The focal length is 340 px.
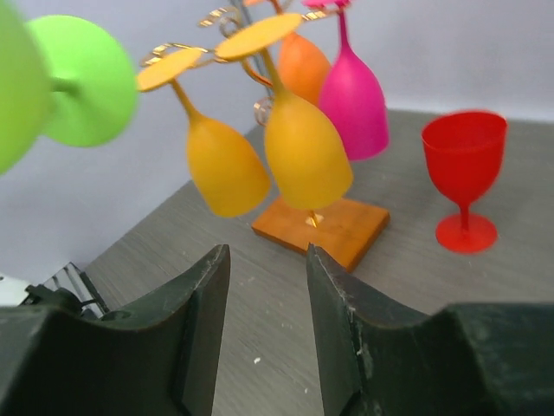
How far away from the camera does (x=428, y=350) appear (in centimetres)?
4.1

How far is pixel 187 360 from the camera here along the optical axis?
7.8 cm

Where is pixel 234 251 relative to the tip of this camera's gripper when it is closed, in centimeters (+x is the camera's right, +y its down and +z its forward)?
(-6.7, 5.4, 46.8)

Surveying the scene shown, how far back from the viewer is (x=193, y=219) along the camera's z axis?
2.441 ft

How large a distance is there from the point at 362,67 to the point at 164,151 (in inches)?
25.15

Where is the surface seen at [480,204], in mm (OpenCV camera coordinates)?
(304, -11, 491)

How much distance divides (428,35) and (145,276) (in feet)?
2.323

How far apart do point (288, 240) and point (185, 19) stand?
2.033 ft

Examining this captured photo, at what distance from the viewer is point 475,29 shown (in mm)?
572

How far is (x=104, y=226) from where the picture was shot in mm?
832

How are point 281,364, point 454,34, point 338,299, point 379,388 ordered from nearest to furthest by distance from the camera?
point 379,388, point 338,299, point 281,364, point 454,34

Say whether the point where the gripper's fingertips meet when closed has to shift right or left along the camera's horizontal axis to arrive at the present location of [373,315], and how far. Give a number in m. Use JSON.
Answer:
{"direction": "right", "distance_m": 0.024}

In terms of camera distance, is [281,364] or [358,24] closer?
[281,364]

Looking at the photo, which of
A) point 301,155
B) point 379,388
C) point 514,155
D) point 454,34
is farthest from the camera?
point 454,34

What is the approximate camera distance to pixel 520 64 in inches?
22.00

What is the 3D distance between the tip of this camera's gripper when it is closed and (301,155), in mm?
186

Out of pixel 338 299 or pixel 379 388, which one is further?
pixel 338 299

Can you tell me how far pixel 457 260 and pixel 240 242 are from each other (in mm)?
357

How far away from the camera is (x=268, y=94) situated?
103.9 cm

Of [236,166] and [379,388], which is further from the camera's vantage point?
[236,166]

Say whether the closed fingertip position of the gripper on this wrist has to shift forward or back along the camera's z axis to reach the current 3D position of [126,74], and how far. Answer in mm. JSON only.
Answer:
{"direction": "forward", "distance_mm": 50}

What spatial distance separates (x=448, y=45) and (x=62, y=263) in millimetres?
938

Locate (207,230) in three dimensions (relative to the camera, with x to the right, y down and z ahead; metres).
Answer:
(-0.133, 0.037, 0.697)

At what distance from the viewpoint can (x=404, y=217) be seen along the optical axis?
0.527 m

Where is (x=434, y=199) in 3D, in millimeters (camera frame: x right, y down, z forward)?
(254, -19, 529)

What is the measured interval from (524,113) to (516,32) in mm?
139

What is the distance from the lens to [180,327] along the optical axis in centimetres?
7.4
